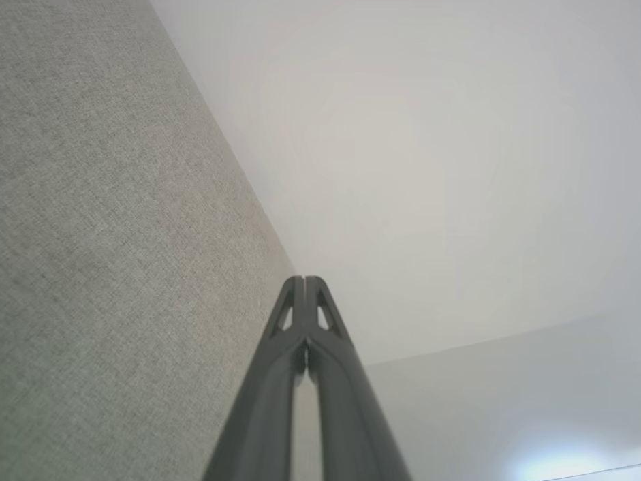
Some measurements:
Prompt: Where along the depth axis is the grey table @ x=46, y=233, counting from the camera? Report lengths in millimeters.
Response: That's 139 millimeters.

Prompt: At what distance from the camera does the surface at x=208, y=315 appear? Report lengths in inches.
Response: Approximately 8.5 inches.

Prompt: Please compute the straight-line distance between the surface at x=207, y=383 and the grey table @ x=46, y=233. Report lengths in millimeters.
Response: Approximately 119 millimeters.

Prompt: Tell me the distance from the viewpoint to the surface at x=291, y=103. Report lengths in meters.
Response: Estimated at 0.496 meters.

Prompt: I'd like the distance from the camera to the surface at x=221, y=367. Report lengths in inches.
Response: Somewhere near 8.4 inches.

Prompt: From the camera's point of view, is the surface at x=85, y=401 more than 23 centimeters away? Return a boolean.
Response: False

